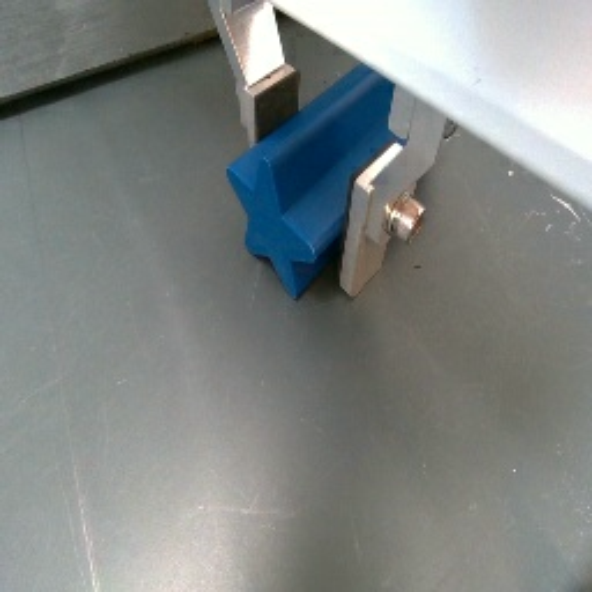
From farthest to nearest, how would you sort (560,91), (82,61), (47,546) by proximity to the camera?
(82,61) → (47,546) → (560,91)

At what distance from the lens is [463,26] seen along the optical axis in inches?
2.51

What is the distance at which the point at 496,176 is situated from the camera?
169 mm

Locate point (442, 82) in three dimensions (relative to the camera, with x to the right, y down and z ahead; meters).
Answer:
(0.029, -0.031, 0.069)

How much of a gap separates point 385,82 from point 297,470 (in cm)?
11.3

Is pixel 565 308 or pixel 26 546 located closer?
pixel 26 546

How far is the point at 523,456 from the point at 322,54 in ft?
0.618

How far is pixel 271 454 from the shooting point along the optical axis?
0.112 metres

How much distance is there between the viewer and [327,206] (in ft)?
0.407

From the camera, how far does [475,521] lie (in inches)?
4.05

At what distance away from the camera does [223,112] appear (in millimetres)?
190

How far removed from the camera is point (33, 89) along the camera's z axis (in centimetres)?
18.8

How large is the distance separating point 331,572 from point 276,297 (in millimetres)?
71

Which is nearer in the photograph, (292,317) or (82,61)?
(292,317)

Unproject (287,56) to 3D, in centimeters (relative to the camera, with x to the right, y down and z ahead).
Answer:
(-0.1, -10.8, 21.5)

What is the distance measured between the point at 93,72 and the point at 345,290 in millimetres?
170

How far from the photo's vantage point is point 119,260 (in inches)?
5.73

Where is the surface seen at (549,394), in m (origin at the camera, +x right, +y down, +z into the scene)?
(0.088, 0.024, 0.121)

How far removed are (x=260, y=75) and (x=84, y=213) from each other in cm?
8.9

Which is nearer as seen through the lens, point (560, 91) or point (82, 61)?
point (560, 91)

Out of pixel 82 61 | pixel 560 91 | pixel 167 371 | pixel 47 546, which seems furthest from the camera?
pixel 82 61

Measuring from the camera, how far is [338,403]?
119 millimetres

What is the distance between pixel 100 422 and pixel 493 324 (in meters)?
0.139
